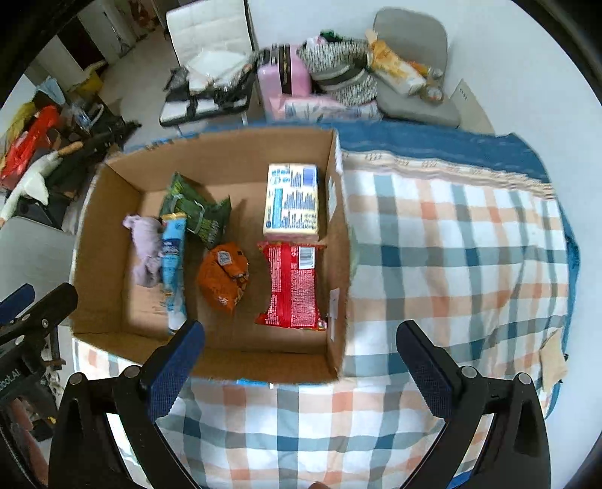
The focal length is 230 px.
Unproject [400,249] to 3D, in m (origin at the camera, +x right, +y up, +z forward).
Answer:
(0.141, 0.009, 0.300)

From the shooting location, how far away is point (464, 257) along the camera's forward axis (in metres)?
0.290

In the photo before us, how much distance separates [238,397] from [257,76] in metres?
1.085

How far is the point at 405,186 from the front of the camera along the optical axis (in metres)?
0.318

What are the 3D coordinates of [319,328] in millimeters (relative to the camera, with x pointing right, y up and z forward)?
(24, -87, 264)

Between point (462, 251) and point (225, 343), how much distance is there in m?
0.365

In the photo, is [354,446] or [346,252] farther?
[354,446]

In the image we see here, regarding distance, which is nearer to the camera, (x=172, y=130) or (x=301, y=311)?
(x=301, y=311)

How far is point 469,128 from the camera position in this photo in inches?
27.38

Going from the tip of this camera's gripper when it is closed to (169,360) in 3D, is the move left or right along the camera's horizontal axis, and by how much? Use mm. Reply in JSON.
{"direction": "left", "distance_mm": 52}

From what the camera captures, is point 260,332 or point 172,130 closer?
point 260,332

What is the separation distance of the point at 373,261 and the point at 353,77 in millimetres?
855

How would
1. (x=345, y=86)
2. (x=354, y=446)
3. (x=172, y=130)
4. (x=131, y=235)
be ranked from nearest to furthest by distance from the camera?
(x=354, y=446) < (x=131, y=235) < (x=345, y=86) < (x=172, y=130)

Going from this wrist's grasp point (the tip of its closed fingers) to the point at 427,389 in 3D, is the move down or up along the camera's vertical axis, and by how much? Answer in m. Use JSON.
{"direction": "down", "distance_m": 0.018}

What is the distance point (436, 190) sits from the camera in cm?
31.5

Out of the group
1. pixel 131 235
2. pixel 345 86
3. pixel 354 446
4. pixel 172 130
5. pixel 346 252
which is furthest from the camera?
pixel 172 130

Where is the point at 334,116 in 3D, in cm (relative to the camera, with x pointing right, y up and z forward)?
(15.5, 61.1, 87.6)

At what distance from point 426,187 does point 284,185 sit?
225 mm

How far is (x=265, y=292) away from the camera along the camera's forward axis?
0.291 metres

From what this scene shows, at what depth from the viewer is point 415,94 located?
2.424 ft

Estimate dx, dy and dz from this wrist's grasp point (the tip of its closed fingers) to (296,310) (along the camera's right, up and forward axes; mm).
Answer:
(-4, -24, 123)

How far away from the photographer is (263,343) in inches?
10.75

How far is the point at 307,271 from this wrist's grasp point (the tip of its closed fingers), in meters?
0.136

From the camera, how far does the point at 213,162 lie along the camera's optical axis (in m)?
0.277

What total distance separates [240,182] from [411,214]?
0.256 m

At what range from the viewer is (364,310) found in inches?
11.12

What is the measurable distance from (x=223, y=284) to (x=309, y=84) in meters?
0.965
